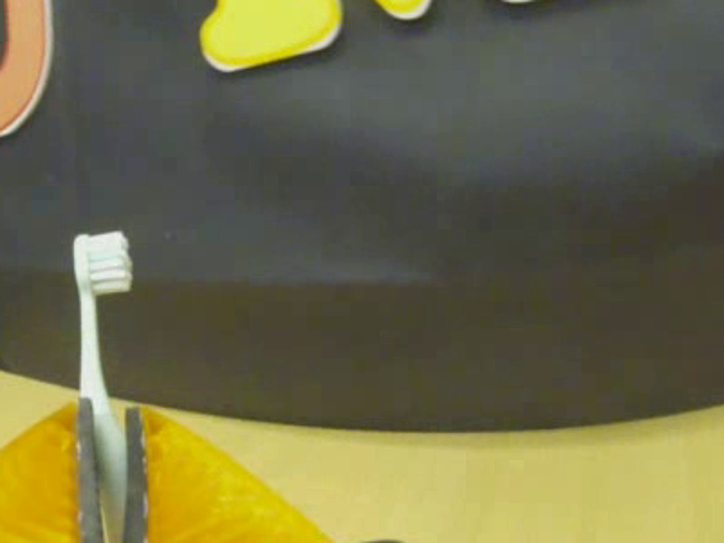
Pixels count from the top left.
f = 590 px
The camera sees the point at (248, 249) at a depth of 0.471 meters.
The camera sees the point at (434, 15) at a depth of 0.363 meters.
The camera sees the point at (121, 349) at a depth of 0.545 meters.
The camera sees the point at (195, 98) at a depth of 0.439 meters.
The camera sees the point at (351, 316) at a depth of 0.467 meters.
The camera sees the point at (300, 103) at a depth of 0.416 meters.
